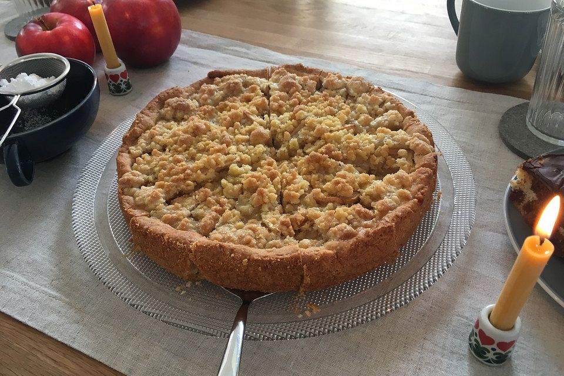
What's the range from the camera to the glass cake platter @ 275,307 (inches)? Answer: 17.8 in
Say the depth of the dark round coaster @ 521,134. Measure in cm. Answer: 60.2 cm
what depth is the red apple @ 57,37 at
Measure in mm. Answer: 691 mm
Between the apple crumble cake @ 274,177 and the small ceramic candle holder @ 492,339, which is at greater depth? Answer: The apple crumble cake
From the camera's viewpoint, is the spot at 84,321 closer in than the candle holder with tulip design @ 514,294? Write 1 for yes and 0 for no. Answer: 0
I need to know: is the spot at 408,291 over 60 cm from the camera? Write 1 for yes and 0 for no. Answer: 0
